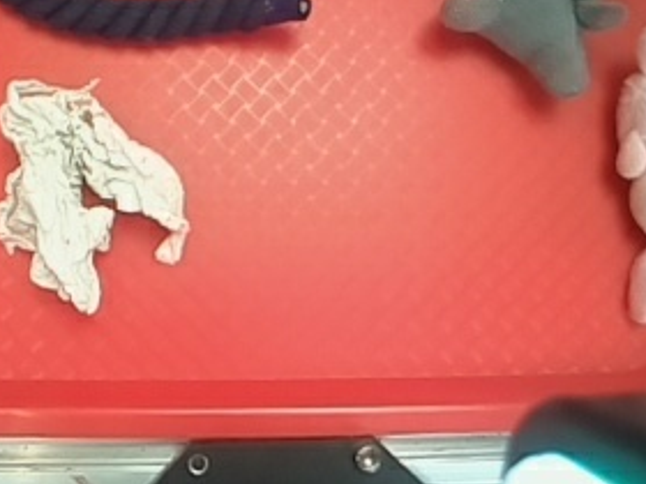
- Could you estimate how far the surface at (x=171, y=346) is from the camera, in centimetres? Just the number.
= 27.6
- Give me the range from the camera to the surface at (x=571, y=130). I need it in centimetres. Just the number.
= 30.2
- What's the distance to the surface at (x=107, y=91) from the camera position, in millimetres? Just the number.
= 275
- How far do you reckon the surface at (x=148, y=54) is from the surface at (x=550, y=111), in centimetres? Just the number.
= 15.5
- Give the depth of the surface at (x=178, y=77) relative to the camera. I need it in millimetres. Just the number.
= 279
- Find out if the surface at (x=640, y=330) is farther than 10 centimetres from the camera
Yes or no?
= yes
